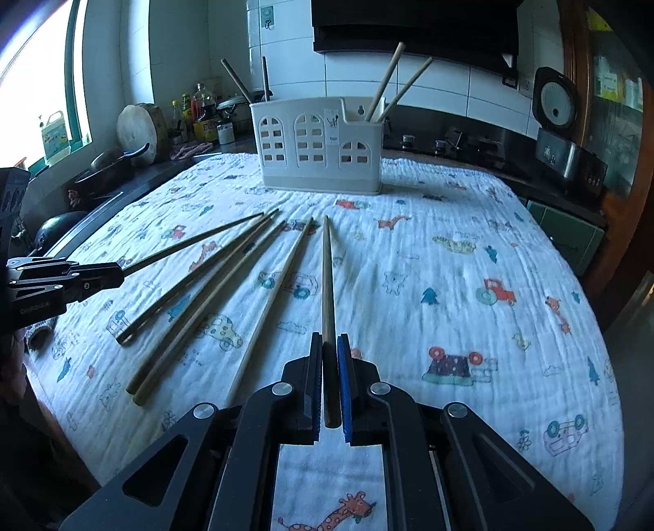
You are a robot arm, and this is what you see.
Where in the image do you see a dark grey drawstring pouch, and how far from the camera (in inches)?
Not in this picture
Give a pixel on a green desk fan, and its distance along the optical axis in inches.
Not in this picture
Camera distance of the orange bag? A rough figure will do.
Not visible
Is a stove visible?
Yes
